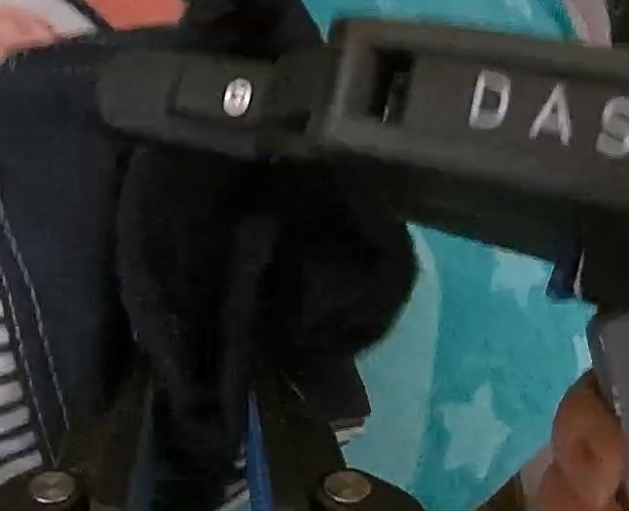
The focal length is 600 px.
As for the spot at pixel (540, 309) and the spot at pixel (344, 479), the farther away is the spot at pixel (540, 309).
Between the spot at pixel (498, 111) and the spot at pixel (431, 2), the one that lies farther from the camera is the spot at pixel (431, 2).
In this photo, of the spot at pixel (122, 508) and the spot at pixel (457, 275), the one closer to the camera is the spot at pixel (122, 508).
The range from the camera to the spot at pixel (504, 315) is 34.3 centimeters.
